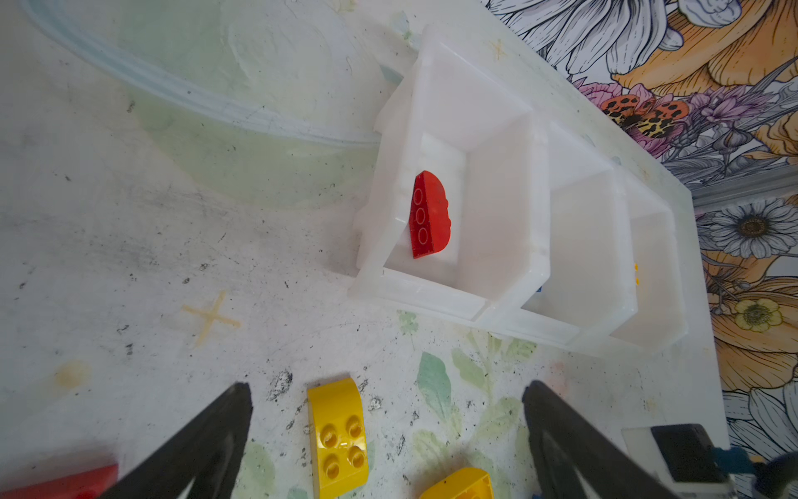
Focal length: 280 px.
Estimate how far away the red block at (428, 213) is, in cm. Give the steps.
Actual size ≈ 6.3 cm
Endpoints: (423, 171), (433, 252)
Apparent size = √((433 - 423)² + (252 - 171)²) = 82 px
Distance = focal length · actual size / apparent size = 280 · 6.3 / 82 = 21.5 cm
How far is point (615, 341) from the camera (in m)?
0.292
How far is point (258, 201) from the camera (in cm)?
19.8
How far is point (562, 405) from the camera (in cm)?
7.9
